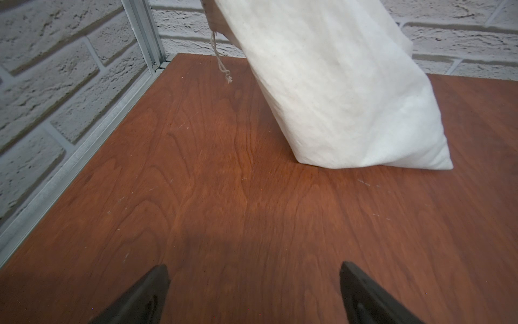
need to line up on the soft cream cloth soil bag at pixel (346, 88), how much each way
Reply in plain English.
Approximately 8 cm to the right and 7 cm up.

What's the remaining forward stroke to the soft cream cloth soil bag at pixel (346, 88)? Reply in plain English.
Approx. 10 cm.

